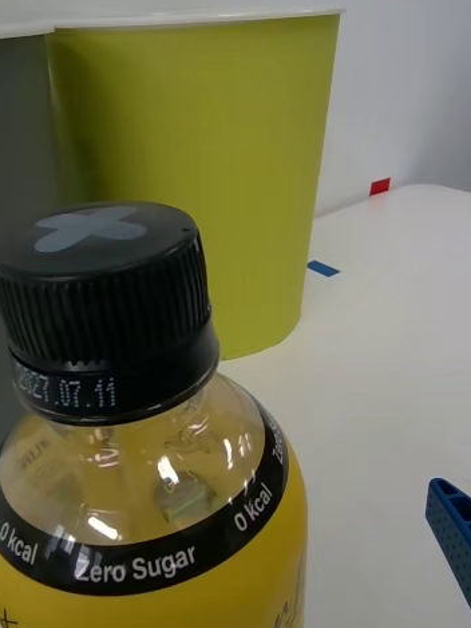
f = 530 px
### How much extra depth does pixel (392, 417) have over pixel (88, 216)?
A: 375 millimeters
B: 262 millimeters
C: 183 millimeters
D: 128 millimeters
B

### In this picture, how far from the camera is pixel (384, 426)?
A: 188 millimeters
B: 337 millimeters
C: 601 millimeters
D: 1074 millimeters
B

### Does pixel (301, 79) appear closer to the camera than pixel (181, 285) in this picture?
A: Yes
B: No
B

